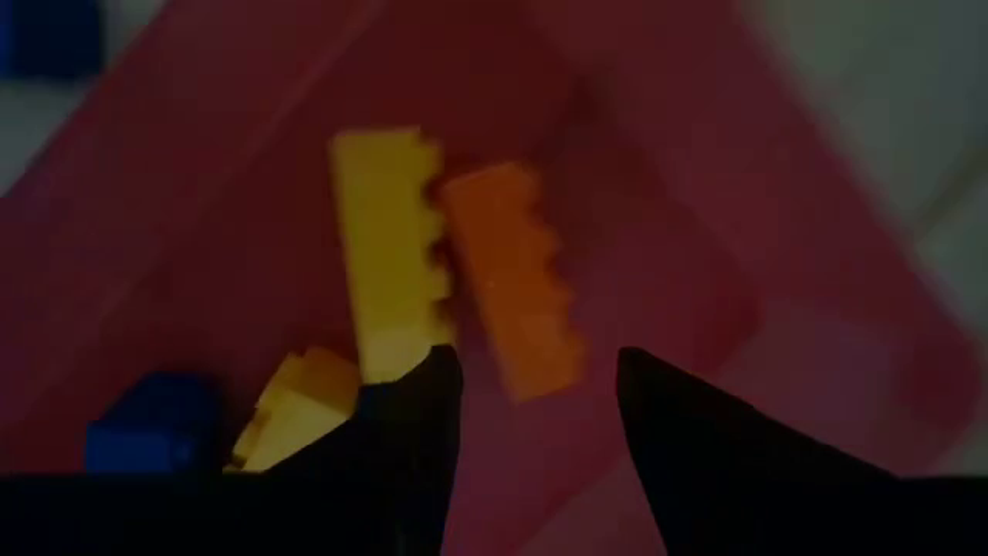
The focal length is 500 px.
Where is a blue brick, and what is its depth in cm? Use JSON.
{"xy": [147, 433], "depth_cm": 12.9}
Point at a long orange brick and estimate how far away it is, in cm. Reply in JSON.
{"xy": [513, 278], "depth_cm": 12.8}
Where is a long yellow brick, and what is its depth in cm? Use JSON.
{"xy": [386, 246], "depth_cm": 12.4}
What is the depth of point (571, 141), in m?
0.16
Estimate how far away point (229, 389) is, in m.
0.16
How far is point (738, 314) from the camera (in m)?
0.18
